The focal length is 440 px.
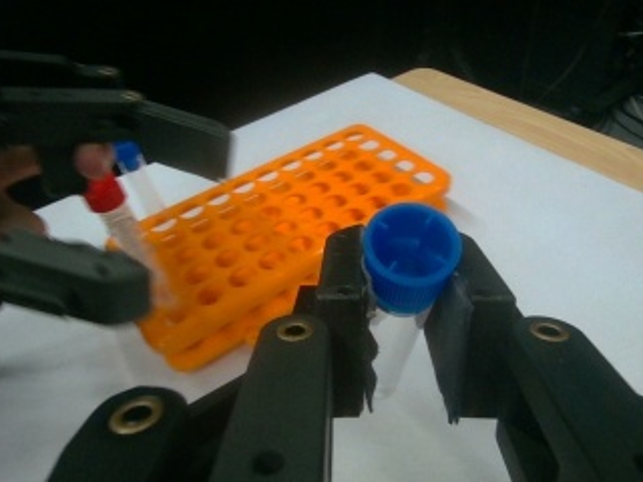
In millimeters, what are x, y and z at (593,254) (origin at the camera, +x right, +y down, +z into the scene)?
(207, 10, 316)

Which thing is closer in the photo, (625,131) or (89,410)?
(89,410)

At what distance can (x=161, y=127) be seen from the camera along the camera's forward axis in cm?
19.0

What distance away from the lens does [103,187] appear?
0.24 metres

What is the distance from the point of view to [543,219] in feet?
1.15

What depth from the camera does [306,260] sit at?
0.29 metres

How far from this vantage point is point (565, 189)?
373 mm

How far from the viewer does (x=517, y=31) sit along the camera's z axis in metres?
1.34

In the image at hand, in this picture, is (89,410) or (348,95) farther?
(348,95)

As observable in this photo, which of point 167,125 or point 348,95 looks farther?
point 348,95

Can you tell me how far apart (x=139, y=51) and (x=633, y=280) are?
1.01 metres

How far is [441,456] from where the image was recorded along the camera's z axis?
23.3cm

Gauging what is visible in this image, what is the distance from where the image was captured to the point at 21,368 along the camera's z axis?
0.32 m

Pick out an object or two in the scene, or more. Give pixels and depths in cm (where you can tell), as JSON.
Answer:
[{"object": "orange rack", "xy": [330, 201], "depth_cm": 33.4}, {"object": "red-capped tube", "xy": [109, 195], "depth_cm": 24.8}, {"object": "blue cap", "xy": [410, 256]}]

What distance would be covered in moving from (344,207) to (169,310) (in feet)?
0.45

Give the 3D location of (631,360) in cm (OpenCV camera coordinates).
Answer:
(19.1, 7.4, 25.3)

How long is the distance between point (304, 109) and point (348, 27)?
2.986 feet

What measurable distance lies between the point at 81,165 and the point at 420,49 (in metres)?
1.59
